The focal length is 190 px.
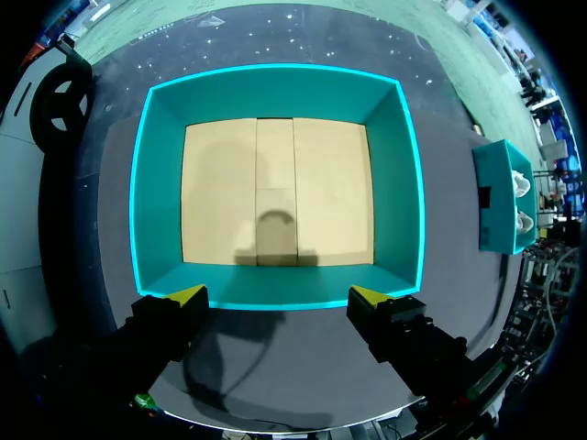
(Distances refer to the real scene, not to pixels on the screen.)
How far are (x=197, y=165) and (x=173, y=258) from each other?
171mm

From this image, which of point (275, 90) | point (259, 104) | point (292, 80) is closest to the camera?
point (292, 80)

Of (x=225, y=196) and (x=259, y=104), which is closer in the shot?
(x=259, y=104)

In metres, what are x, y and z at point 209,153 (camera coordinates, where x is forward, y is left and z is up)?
(0.320, 0.141, 0.120)

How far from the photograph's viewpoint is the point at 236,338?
0.33 metres

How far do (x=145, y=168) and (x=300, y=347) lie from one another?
16.50 inches

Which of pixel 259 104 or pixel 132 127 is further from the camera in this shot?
pixel 132 127

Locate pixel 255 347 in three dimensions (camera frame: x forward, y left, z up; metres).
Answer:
(0.331, 0.065, -0.262)

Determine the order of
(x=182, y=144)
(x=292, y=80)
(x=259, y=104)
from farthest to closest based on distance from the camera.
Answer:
(x=182, y=144) → (x=259, y=104) → (x=292, y=80)

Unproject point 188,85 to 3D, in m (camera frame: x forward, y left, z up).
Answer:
(0.202, 0.141, 0.191)

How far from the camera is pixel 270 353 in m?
0.33

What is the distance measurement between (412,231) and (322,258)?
0.16 m

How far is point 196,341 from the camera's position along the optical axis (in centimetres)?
32.8

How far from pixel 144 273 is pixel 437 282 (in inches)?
22.72

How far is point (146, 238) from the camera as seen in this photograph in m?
0.21

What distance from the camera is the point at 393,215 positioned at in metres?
0.27

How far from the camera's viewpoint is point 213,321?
1.076 feet

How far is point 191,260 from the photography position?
1.056ft

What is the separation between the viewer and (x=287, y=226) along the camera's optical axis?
0.33 meters

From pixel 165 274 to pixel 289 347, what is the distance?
0.27 m

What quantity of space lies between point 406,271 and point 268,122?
0.33 m

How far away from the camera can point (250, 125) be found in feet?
1.05

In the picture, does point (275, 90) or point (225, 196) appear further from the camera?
point (225, 196)
